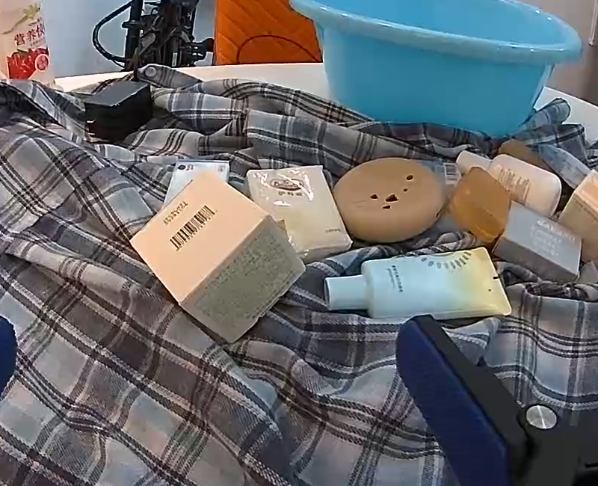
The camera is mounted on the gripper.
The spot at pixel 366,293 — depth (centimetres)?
25.6 cm.

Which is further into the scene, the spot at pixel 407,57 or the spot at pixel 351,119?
The spot at pixel 351,119.

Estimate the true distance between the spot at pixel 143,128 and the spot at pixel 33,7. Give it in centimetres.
18.6 cm.

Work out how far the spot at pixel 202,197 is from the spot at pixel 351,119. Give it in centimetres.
20.0 cm.

